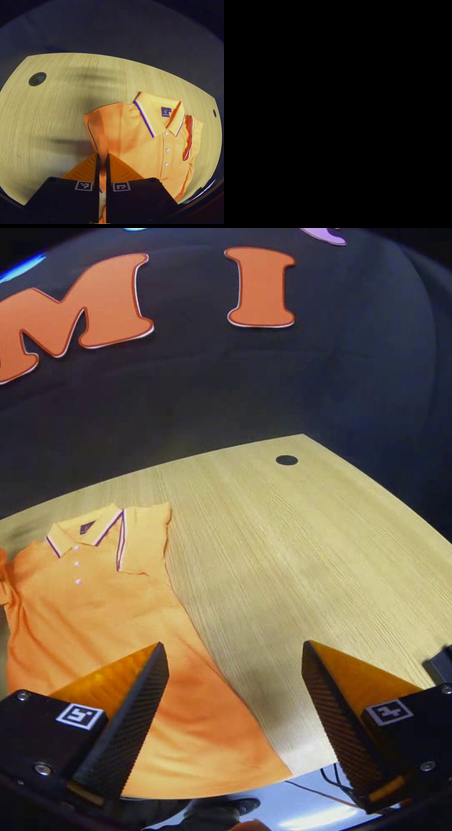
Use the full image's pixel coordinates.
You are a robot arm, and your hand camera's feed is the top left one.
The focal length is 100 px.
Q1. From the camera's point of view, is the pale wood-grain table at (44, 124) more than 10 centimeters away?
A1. yes

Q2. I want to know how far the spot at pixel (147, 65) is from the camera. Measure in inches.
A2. around 12.4 inches

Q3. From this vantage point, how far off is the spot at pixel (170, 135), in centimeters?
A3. around 22.0 centimeters

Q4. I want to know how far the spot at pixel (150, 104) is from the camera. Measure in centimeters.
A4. around 23.3 centimeters

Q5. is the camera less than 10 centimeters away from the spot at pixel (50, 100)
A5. no

